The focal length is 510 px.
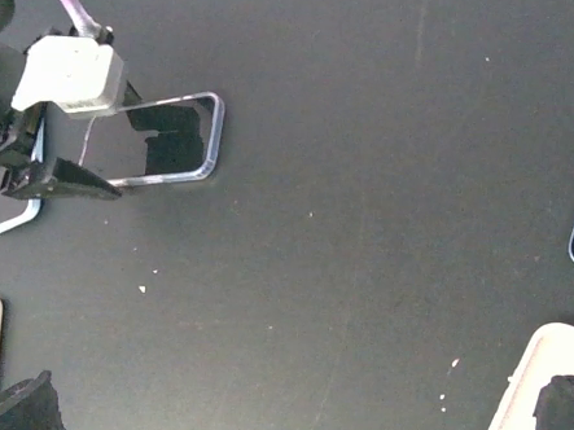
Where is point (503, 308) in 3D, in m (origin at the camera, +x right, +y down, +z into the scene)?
(0.124, 0.054, 0.290)

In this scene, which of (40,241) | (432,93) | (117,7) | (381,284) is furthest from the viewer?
(117,7)

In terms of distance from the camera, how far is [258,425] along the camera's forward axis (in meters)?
0.33

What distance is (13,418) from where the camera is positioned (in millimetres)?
79

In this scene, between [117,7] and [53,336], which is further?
[117,7]

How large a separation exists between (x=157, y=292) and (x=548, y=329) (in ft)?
0.91

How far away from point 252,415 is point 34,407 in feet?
0.89

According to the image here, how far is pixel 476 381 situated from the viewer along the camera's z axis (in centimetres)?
28.4

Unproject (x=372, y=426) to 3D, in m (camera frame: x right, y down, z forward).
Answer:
(0.051, 0.128, 0.301)

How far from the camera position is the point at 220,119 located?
1.383ft

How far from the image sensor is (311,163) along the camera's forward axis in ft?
1.23

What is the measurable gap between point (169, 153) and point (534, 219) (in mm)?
288

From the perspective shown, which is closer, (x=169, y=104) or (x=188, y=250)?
(x=188, y=250)

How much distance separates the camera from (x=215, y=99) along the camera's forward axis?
1.399ft

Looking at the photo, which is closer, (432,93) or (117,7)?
(432,93)

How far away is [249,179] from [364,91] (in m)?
0.11

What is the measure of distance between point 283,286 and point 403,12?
0.725ft

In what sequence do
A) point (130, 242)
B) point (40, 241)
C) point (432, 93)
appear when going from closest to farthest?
point (432, 93) → point (130, 242) → point (40, 241)

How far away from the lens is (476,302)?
297 millimetres

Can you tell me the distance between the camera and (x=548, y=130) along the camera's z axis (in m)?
0.31

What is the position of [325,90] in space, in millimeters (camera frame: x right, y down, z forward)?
(30, -95, 389)

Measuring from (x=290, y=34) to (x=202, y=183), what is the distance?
0.468 ft

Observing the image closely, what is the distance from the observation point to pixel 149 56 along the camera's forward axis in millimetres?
490
